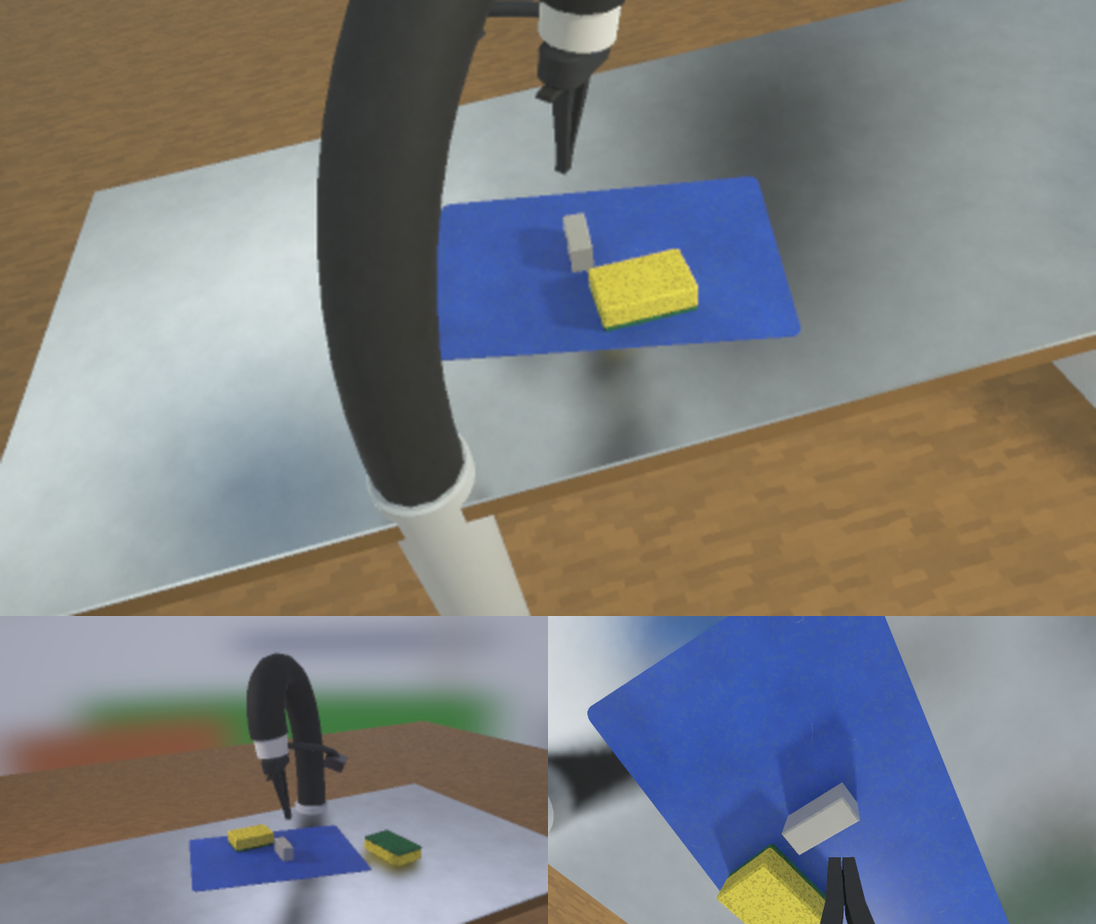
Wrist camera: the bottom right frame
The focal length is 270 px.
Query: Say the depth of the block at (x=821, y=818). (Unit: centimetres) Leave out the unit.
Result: 21
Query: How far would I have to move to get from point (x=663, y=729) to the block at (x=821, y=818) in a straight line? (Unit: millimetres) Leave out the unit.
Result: 151
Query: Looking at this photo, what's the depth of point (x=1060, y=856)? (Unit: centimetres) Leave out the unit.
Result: 24
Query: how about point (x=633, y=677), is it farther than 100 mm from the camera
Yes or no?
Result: Yes
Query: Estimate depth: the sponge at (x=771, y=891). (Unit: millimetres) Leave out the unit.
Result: 233
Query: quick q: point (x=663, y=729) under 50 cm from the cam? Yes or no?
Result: Yes
